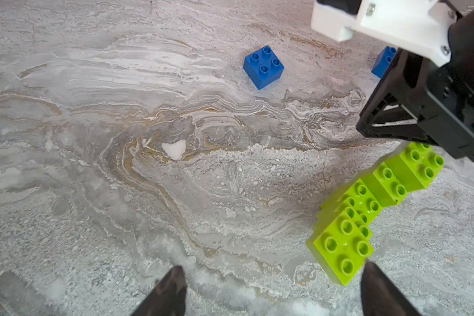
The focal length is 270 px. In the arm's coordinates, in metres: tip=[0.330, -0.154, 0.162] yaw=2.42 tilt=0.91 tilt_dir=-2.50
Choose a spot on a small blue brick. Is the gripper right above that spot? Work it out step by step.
Small blue brick: pixel (263, 67)
Going straight down, the gripper lands at: (232, 260)
Error right in the image ~ 0.019 m
Error up in the image ~ 0.172 m
Image right, in the arm's axes = (cos(yaw), sin(yaw)) = (cos(2.42), sin(2.42)) = (-0.751, 0.661)
Image up, in the arm's axes = (-sin(yaw), cos(yaw)) = (-0.661, -0.751)
Move = error right * image right + error up * image up = 0.019 * (-0.751, 0.661) + 0.172 * (-0.661, -0.751) = (-0.128, -0.117) m
Goal = tip + move = (0.330, -0.154) + (-0.128, -0.117) = (0.202, -0.271) m
Distance to move = sqrt((-0.128)**2 + (-0.117)**2) = 0.173 m
Lined up (within 0.02 m)? 0.173 >= 0.02, so no
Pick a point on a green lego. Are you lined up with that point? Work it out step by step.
Green lego: pixel (339, 245)
Going straight down, the gripper lands at: (232, 260)
Error right in the image ~ 0.062 m
Error up in the image ~ 0.010 m
Image right, in the arm's axes = (cos(yaw), sin(yaw)) = (cos(2.42), sin(2.42)) = (-0.751, 0.661)
Image up, in the arm's axes = (-sin(yaw), cos(yaw)) = (-0.661, -0.751)
Move = error right * image right + error up * image up = 0.062 * (-0.751, 0.661) + 0.010 * (-0.661, -0.751) = (-0.053, 0.033) m
Goal = tip + move = (0.330, -0.154) + (-0.053, 0.033) = (0.277, -0.121) m
Distance to move = sqrt((-0.053)**2 + 0.033**2) = 0.062 m
Lined up (within 0.02 m)? 0.062 >= 0.02, so no
